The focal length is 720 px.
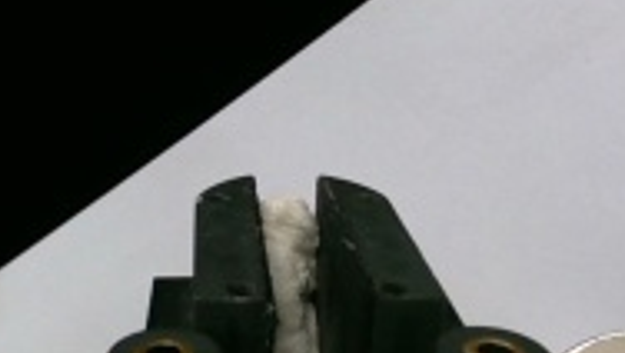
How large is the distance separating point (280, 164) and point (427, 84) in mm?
96

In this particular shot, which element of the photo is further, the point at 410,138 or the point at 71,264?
the point at 71,264

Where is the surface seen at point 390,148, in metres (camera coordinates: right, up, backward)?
(0.040, 0.015, -0.397)

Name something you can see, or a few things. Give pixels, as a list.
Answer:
- marshmallow [287, 294]

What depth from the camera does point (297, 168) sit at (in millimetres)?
420

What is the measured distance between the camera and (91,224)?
1.543ft

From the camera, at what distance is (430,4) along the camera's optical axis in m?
0.498

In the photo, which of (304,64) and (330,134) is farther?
(304,64)

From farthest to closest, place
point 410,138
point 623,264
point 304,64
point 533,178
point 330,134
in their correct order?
point 304,64
point 330,134
point 410,138
point 533,178
point 623,264

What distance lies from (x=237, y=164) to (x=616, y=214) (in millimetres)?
224

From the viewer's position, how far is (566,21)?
1.365 ft

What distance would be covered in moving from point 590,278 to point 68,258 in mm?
311

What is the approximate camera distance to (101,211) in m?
0.477

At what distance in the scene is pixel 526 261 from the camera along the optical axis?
301 millimetres

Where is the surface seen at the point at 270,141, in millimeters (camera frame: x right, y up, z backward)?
(-27, 22, -456)

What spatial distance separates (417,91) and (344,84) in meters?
0.059

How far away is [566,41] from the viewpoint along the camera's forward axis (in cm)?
40.2

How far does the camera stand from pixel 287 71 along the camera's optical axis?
0.515m
